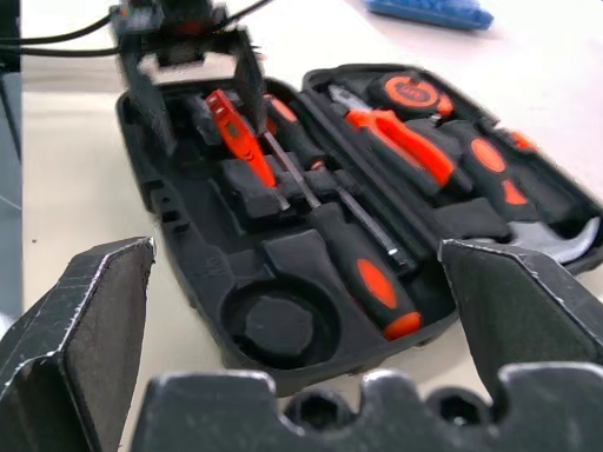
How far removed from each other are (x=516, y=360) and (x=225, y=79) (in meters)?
0.33

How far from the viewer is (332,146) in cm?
33.6

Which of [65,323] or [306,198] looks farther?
[306,198]

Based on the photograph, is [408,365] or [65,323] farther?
[408,365]

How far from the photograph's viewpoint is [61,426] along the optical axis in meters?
0.06

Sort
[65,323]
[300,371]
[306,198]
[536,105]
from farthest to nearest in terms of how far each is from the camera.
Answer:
[536,105] → [306,198] → [300,371] → [65,323]

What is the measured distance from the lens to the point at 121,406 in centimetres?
7.2

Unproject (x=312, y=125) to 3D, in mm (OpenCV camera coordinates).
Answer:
(8, -75, 352)

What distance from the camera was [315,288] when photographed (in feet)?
0.79

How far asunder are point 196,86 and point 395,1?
1.216 feet

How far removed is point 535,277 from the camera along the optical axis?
7.2cm

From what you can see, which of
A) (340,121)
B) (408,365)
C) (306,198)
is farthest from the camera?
(340,121)

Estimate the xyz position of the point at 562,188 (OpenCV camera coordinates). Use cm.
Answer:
(18.6, -2.6, 34.6)

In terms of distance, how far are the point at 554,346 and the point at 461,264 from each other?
2.9 cm

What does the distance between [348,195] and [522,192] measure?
13.0 cm

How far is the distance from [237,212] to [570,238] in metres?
0.22

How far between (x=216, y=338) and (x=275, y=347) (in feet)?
0.09

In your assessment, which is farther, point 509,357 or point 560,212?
point 560,212

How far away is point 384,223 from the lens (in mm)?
296

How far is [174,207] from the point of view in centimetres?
25.5

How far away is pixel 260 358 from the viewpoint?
0.22m

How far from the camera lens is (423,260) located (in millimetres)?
274

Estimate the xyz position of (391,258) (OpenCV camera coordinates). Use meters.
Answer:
(0.052, 0.019, 0.276)
